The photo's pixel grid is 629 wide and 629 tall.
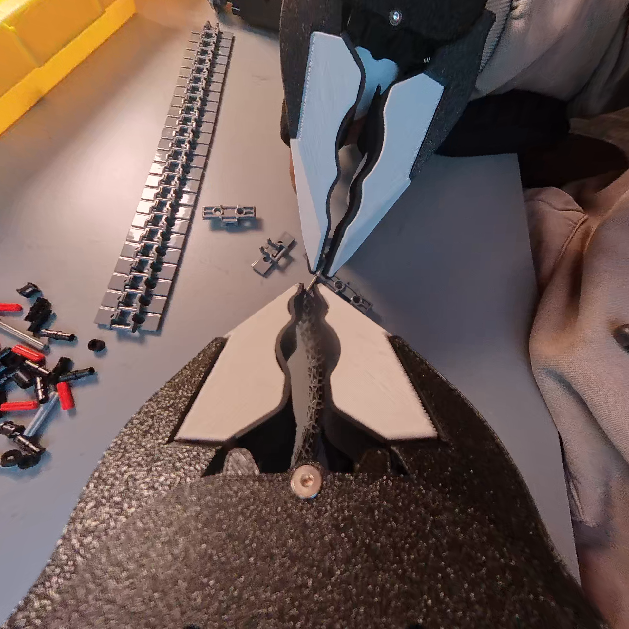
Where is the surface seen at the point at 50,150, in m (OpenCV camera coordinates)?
(-0.201, -0.125, 0.201)

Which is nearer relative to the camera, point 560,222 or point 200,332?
point 200,332

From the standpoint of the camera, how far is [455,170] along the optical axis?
0.783 ft

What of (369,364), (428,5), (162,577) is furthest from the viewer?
(428,5)

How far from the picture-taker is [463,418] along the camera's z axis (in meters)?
0.069

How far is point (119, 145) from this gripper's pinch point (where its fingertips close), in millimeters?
203

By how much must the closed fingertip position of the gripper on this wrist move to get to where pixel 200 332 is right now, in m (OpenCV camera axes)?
(-0.075, 0.026, 0.020)

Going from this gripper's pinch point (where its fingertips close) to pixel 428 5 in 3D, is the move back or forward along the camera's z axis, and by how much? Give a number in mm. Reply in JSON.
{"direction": "back", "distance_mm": 43}

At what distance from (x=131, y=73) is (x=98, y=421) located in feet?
0.941

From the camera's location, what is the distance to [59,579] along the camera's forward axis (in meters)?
0.041

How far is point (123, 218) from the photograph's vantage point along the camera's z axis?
191 millimetres

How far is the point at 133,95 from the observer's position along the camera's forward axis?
22.5cm

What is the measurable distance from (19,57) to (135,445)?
282mm

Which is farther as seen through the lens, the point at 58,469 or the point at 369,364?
the point at 58,469

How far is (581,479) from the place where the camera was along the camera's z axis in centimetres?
16.8

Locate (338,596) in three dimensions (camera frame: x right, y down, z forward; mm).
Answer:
(4, 42, 39)

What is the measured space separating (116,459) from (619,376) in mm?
227

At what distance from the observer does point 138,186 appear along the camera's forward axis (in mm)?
200

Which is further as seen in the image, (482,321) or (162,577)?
(482,321)

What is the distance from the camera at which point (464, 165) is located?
0.242 meters

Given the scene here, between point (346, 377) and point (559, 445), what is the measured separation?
191 millimetres

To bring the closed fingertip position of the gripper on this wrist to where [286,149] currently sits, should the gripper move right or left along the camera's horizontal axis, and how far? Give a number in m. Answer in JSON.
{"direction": "left", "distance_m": 0.024}

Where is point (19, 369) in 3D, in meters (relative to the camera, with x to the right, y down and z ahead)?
(-0.168, 0.031, 0.150)

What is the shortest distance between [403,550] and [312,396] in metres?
0.126

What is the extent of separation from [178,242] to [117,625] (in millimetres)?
191

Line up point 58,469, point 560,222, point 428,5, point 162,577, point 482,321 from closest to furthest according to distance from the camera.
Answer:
point 162,577 < point 428,5 < point 58,469 < point 482,321 < point 560,222

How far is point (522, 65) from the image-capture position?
8.28 inches
